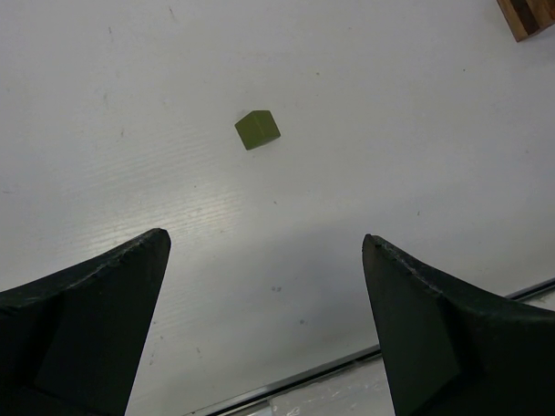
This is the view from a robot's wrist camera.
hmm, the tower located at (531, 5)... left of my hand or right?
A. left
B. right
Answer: B
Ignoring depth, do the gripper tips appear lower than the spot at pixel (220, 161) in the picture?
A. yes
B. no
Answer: A
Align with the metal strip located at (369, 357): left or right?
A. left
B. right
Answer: B
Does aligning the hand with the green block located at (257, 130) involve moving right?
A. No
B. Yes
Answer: A
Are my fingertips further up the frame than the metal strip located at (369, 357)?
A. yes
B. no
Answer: A
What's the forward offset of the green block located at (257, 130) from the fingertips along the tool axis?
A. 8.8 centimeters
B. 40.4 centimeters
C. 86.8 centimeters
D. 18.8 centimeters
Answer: D
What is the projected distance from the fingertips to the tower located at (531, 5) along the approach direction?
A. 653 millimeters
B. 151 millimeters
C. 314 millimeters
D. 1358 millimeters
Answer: C
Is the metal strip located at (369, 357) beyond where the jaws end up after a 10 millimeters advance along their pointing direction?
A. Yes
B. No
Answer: A
